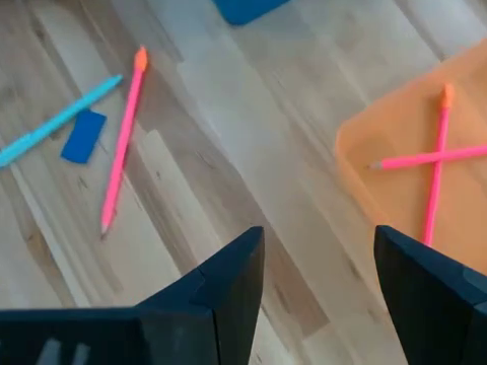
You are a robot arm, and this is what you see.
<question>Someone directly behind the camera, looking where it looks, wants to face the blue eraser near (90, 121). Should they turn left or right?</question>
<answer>left</answer>
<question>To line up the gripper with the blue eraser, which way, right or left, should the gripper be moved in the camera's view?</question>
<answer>left</answer>
